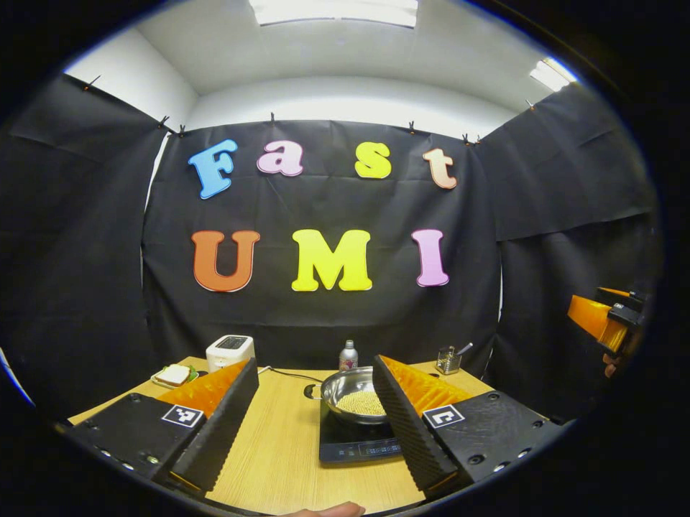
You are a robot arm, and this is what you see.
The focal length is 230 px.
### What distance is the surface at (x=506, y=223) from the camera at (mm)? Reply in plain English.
Somewhere near 960 mm.

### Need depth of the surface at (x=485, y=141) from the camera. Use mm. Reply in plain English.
Approximately 1098 mm.

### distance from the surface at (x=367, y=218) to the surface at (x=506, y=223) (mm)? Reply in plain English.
Around 735 mm.

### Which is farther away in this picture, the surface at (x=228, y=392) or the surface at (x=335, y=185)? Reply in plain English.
Probably the surface at (x=335, y=185).

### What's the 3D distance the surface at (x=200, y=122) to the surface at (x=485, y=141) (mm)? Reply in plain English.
My estimate is 1881 mm.

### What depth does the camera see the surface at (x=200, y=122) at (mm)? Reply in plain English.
I'd estimate 1053 mm.

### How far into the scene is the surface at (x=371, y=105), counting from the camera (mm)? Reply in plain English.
The camera is 1260 mm from the surface at (x=371, y=105).

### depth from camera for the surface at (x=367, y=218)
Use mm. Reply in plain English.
Depth: 1033 mm.

